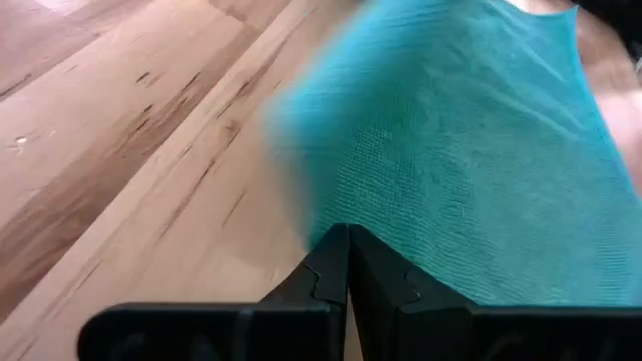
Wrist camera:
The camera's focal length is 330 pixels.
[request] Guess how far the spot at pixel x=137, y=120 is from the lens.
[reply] Roughly 9.3 cm.
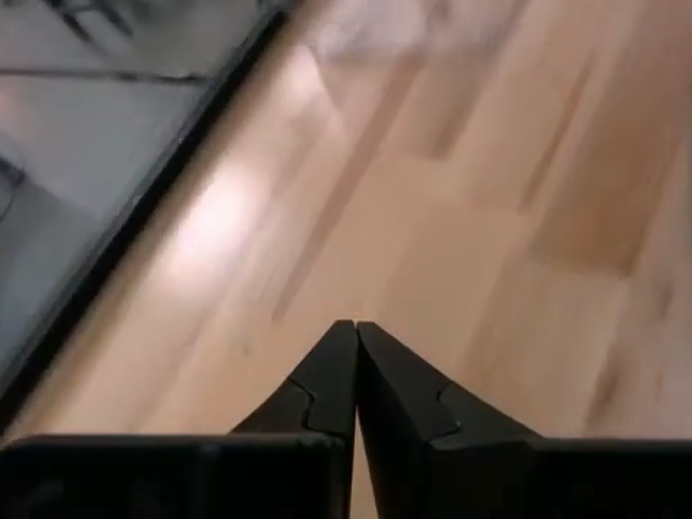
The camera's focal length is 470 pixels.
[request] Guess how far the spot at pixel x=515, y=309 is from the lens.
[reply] Roughly 18.4 cm.
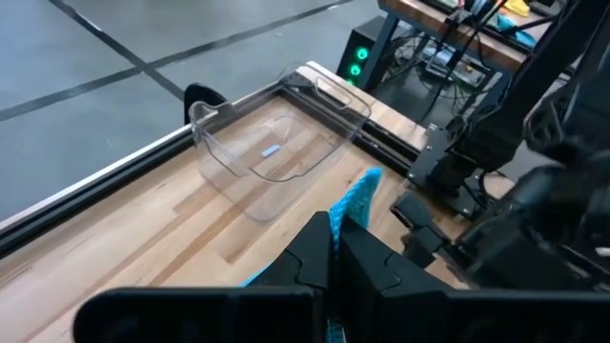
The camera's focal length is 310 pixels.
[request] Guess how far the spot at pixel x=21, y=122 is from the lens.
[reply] Roughly 141.6 cm.
